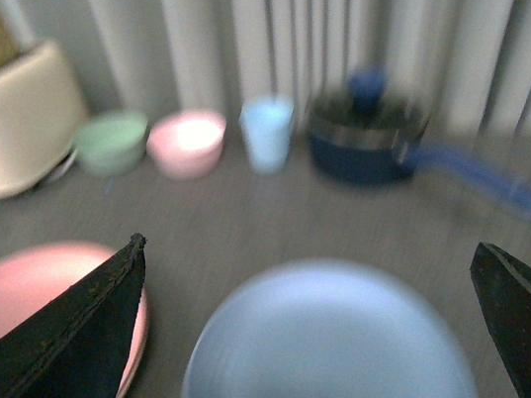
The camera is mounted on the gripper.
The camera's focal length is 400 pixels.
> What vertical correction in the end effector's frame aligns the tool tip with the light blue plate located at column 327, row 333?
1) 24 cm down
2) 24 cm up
1) 24 cm down
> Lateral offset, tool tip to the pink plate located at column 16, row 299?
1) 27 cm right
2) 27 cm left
2) 27 cm left
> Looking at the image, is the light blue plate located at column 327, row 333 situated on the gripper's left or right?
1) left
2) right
2) right
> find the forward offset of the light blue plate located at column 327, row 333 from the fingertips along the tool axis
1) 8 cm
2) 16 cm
2) 16 cm
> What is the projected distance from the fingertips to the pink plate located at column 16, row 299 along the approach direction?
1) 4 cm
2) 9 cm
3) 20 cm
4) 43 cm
3) 20 cm
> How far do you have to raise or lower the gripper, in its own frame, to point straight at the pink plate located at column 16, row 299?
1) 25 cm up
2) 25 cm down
2) 25 cm down
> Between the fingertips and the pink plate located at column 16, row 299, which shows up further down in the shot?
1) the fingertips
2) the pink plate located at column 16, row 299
2) the pink plate located at column 16, row 299
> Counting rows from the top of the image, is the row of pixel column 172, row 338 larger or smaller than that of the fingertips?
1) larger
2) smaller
1) larger
